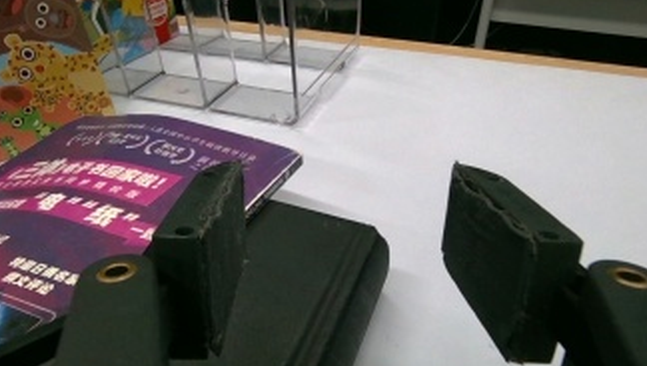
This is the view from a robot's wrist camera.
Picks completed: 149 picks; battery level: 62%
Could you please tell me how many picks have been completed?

149 picks have been completed.

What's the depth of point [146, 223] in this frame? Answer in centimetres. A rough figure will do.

18 cm.

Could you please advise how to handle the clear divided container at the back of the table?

Grip it gently by one of its walls and avoid squeezing hard, as clear rigid plastic can crack or scratch.

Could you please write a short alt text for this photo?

Two black gripper fingers reach over a white table with a purple book, a black book-like object and a clear divided container.

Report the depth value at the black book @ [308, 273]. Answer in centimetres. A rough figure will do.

16 cm.

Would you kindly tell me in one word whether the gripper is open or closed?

Open

